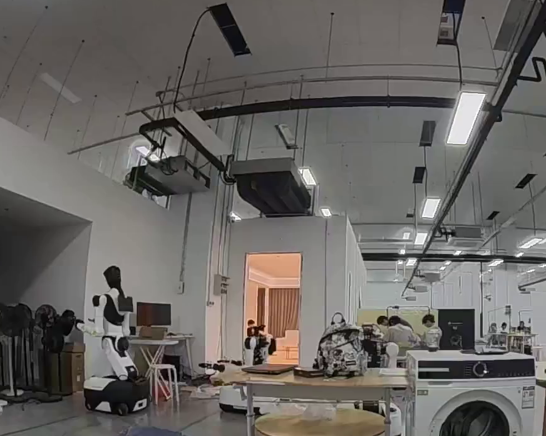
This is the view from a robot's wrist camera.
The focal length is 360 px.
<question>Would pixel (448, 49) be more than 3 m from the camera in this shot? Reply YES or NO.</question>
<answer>YES</answer>
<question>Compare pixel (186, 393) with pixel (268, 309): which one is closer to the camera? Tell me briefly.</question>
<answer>Pixel (186, 393), I think.</answer>
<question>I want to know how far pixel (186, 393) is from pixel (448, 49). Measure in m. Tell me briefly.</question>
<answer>I get 6.50 m.</answer>
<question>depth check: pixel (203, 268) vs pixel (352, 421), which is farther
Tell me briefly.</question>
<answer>Pixel (203, 268) is more distant.</answer>
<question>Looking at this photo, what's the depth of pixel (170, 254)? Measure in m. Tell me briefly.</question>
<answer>The camera is 6.59 m from pixel (170, 254).</answer>
